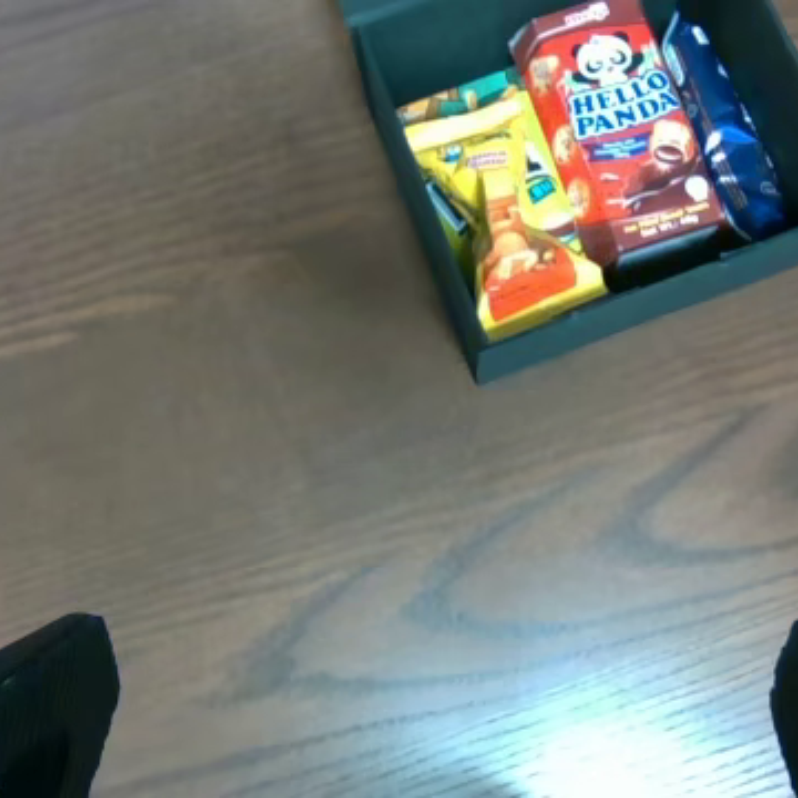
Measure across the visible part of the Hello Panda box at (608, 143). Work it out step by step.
Actual size ≈ 7.0 cm
Edges: (557, 163), (685, 114)
Size in the image = sqrt((685 - 557)^2 + (163 - 114)^2) = 137 px
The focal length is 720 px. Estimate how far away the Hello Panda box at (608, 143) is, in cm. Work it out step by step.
Depth = focal length * actual size / size in the image = 720 * 7.0 / 137 = 36.8 cm
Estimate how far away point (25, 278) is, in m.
0.427
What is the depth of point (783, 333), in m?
0.400
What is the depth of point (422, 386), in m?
0.405
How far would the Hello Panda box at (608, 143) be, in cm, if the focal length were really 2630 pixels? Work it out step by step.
Depth = focal length * actual size / size in the image = 2630 * 7.0 / 137 = 134.4 cm
